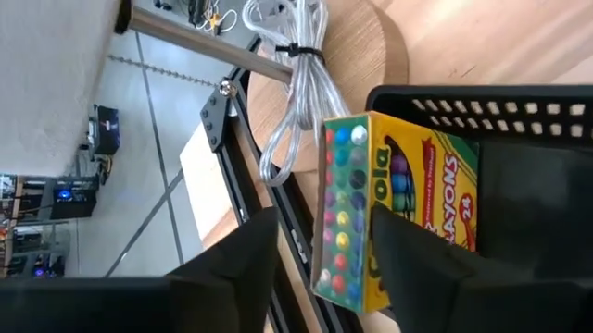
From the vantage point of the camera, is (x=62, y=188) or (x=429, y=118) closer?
(x=429, y=118)

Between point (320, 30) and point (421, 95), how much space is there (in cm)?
8.9

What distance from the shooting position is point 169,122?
2.525 metres

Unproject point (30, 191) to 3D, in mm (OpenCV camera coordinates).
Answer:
(-3431, 280, 3789)

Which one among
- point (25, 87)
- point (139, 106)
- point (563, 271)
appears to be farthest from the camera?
point (139, 106)

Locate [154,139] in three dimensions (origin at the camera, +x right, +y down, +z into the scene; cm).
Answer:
(-132.6, -27.5, 273.9)

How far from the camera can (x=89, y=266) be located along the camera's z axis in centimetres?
414.6

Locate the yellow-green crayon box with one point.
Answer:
(394,208)

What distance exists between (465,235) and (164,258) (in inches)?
102.88

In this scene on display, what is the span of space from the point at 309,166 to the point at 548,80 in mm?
143

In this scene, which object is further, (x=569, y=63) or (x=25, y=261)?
(x=25, y=261)

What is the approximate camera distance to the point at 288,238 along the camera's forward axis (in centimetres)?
25.5

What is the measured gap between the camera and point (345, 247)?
11.3 centimetres

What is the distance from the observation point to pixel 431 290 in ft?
0.219

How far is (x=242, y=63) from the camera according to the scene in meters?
0.189

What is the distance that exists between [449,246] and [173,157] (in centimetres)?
256.0

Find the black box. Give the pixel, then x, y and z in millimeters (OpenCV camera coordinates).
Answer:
[519, 129], at (108, -19, 146)

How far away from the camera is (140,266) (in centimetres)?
277.4

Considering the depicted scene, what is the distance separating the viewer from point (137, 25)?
14.5cm
